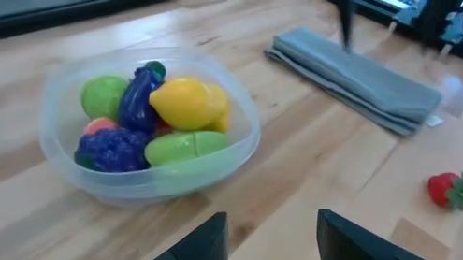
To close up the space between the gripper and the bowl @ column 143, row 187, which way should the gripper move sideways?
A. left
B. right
A
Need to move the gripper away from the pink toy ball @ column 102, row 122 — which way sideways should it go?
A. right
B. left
A
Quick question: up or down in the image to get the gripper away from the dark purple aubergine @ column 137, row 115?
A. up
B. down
B
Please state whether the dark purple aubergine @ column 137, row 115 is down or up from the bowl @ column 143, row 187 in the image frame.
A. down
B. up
B
